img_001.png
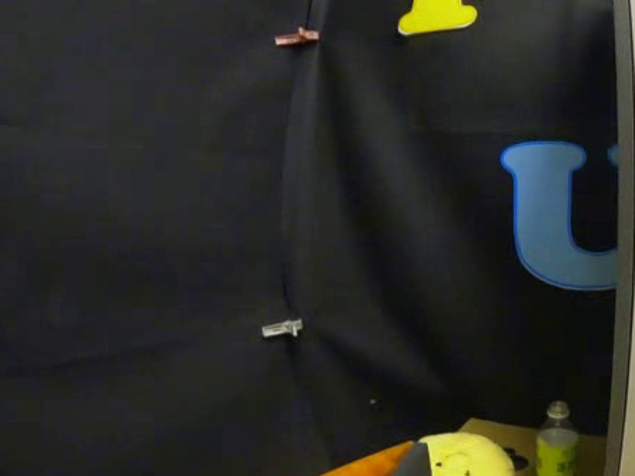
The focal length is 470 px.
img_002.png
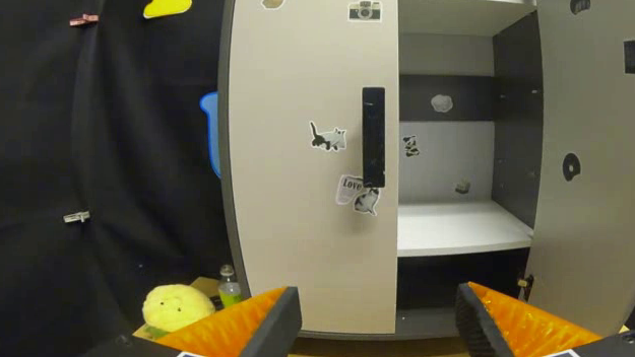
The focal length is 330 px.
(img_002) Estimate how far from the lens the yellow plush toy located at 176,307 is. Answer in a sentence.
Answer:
I'd say 68.5 cm.
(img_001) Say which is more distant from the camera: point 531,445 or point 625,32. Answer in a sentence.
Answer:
That's point 531,445.
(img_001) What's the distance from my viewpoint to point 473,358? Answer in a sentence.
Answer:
I'd say 87.3 cm.
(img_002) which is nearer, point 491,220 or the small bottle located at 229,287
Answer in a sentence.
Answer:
Point 491,220 is closest.
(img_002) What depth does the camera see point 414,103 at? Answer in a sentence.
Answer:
Its depth is about 65.8 cm.
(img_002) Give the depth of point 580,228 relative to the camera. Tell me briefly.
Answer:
Depth: 29.7 cm.
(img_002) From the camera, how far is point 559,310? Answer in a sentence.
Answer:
That's 32.9 cm.
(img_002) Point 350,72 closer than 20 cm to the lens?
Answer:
no
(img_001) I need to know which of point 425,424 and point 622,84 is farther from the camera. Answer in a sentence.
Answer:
Point 425,424 is further.
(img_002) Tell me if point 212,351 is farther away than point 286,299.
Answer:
no
